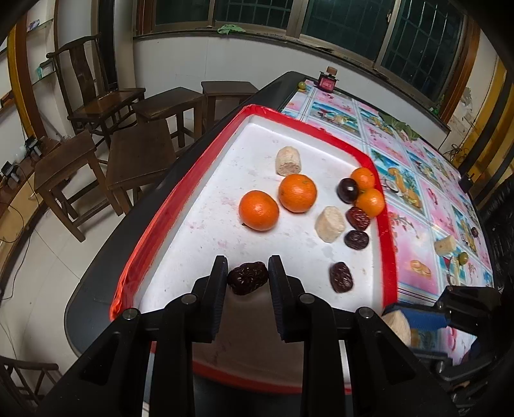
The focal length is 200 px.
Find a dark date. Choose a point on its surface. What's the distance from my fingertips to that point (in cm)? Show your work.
Where the fingertips would meet: pixel (247, 261), depth ≈ 13.1 cm
Dark date: pixel (247, 277), depth ≈ 11.6 cm
Ahead = object depth − fingertip depth = 11.6 − 13.1 = -1.5 cm
Right of the fingertips ≈ 0.0 cm
Down from the fingertips ≈ 0.7 cm
Total distance = √(ahead² + right² + down²) = √((-1.5)² + 0.0² + 0.7²) = 1.7 cm
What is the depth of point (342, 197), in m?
0.21
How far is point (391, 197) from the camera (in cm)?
25.6
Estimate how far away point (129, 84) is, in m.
1.27
